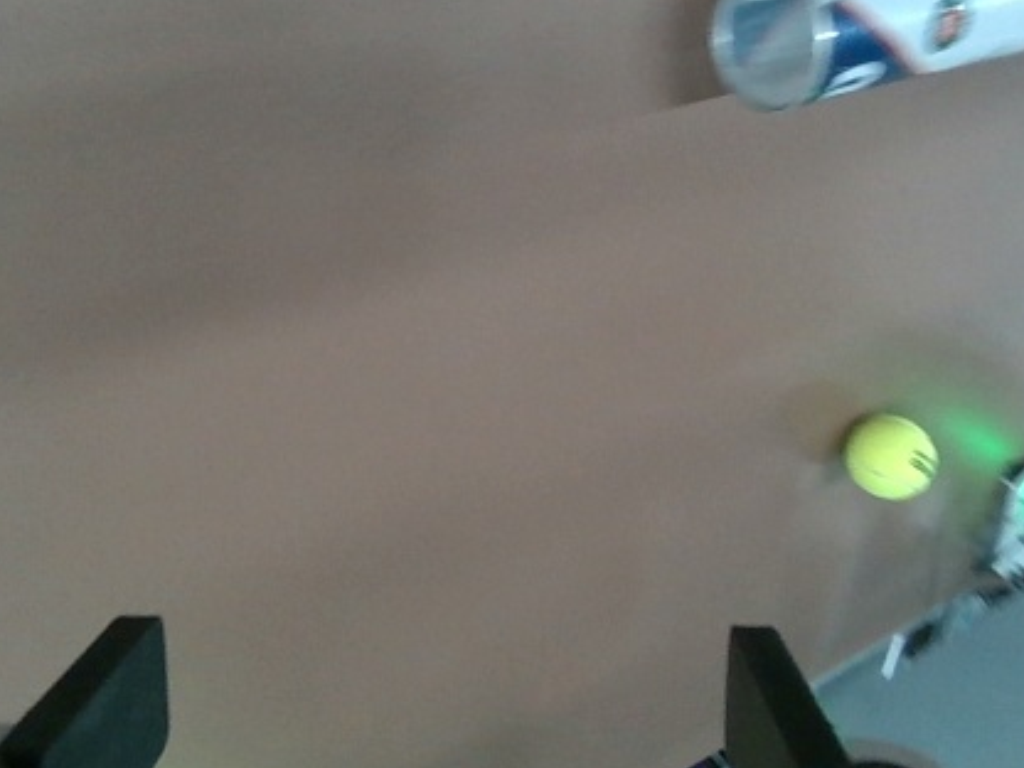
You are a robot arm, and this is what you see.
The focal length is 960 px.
1. If the camera had to dodge the ball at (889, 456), which way should it dodge, left or right?
Left
2. Moving the ball away from the photo's centre by pushing: which side is the pusher on, right or left?
Left
